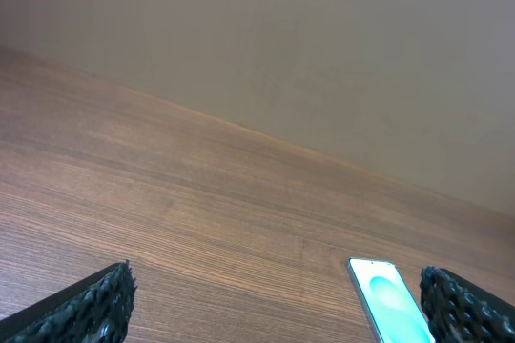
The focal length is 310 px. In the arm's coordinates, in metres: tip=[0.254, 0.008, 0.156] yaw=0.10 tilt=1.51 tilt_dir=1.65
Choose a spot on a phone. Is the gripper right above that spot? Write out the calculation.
Phone: at (394, 314)
Where the gripper would land: below the picture
Offset right in the picture ~ 0.182 m
Offset up in the picture ~ 0.142 m
Picture right, in the arm's axes = (cos(yaw), sin(yaw)) = (cos(0.10), sin(0.10)) = (0.995, 0.100)
Picture up, in the arm's axes = (-sin(yaw), cos(yaw)) = (-0.100, 0.995)
Move = offset right * picture right + offset up * picture up = 0.182 * (0.995, 0.100) + 0.142 * (-0.100, 0.995) = (0.167, 0.159) m
New position = tip + move = (0.254, 0.008) + (0.167, 0.159) = (0.421, 0.167) m
Length of the move = sqrt(0.167**2 + 0.159**2) = 0.231 m
Lined up (within 0.02 m)? 0.231 >= 0.02, so no
